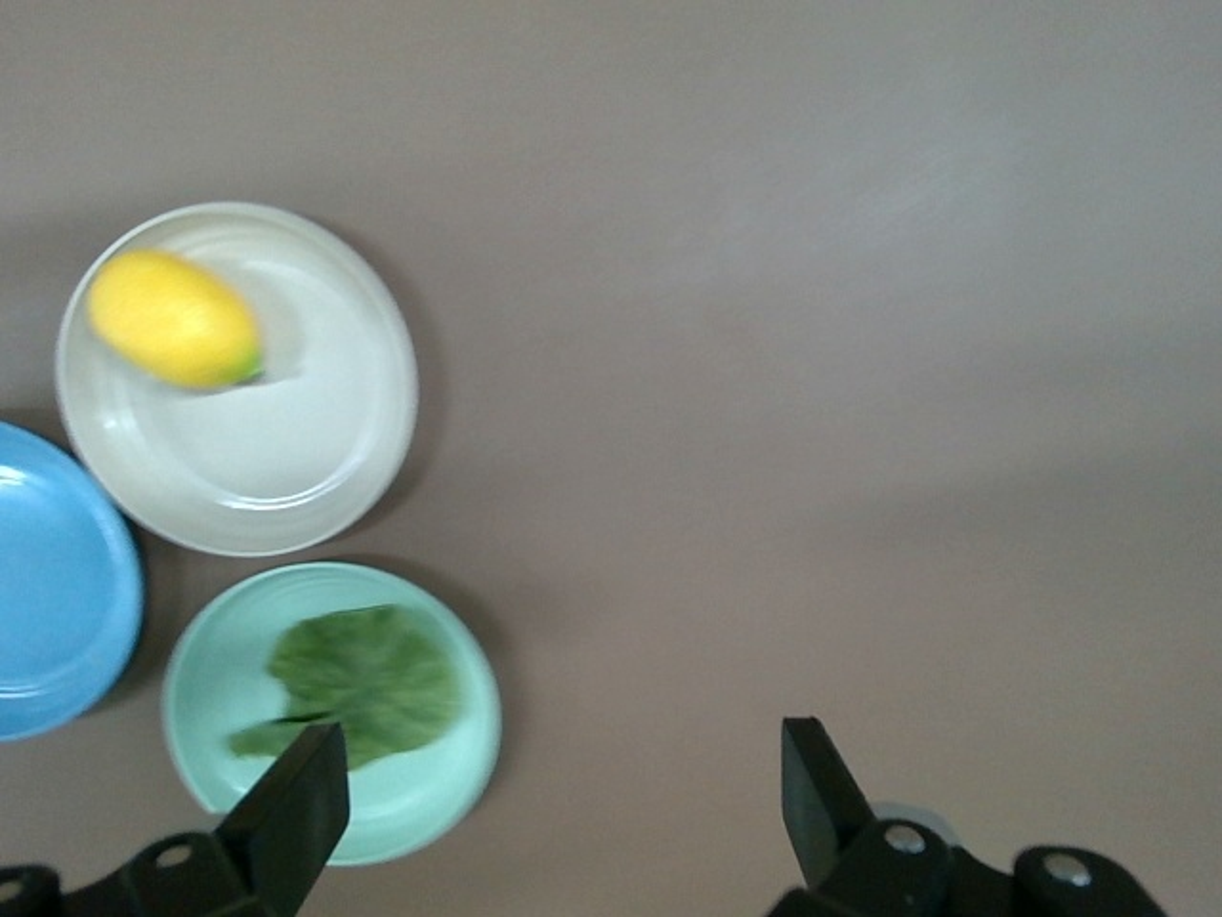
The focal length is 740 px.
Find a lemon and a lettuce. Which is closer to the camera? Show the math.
Lemon: at (176, 318), depth ≈ 36.6 cm
Lettuce: at (363, 688), depth ≈ 45.2 cm
Compare the depths: 36.6 < 45.2
Answer: lemon
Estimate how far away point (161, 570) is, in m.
0.450
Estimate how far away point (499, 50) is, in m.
0.407
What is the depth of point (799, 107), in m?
0.415
